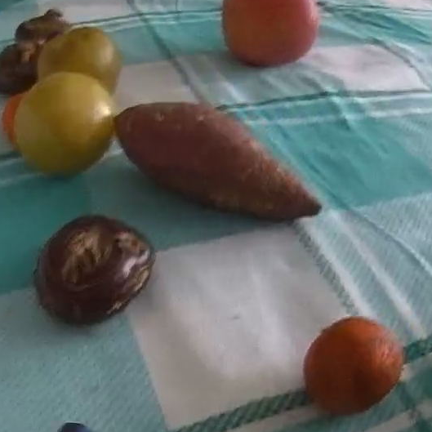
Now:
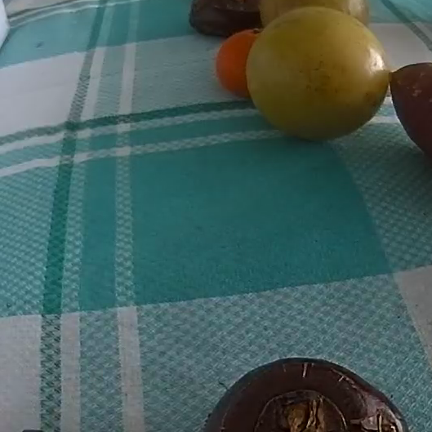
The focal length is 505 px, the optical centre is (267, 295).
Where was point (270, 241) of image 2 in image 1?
[28, 254]
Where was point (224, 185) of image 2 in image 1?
[1, 218]
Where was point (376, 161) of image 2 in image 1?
[111, 183]
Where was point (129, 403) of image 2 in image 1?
out of view
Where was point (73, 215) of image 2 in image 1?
out of view
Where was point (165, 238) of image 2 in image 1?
out of view
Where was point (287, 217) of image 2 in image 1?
[41, 236]
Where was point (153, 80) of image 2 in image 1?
out of view
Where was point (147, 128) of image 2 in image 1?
out of view
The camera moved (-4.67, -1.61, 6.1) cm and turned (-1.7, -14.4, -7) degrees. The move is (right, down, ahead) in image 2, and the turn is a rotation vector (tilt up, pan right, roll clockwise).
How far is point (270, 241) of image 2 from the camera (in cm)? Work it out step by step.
In image 1: (28, 254)
Lens distortion: too large to triangulate
Depth ~ 15.2 cm
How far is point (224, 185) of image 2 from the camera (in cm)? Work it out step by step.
In image 1: (1, 218)
Lens distortion: too large to triangulate
Depth ~ 16.7 cm
